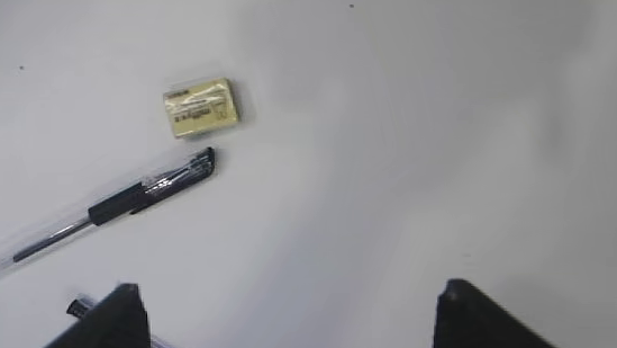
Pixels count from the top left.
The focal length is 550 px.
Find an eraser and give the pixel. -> (202, 108)
